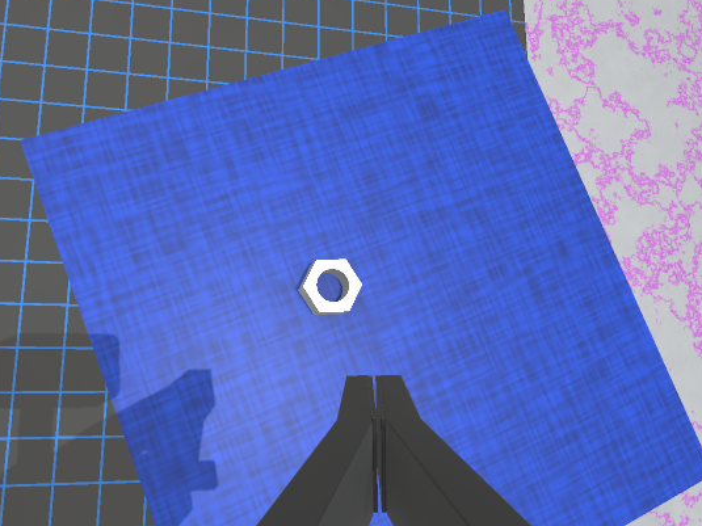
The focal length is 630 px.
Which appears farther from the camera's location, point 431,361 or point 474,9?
point 474,9

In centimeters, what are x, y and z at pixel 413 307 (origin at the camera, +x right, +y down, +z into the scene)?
(4.1, 2.9, 41.4)

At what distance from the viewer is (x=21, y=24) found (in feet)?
1.252

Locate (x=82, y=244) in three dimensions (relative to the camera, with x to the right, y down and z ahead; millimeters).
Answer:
(-159, -11, 367)

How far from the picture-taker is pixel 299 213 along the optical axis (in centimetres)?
40.6

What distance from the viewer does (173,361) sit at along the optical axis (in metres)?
0.369

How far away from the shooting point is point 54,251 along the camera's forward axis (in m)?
0.363

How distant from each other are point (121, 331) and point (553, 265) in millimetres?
289

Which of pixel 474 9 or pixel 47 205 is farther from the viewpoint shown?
pixel 474 9

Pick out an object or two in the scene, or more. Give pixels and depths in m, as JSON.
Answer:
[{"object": "nut", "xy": [345, 280], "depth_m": 0.393}]

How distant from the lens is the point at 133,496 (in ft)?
1.152

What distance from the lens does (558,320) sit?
0.439 m

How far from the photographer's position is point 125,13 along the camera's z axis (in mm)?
400

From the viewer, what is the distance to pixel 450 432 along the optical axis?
405 mm

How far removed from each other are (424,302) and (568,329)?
106 millimetres

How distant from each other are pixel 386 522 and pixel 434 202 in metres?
0.207

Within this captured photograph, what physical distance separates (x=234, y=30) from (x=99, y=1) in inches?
3.42
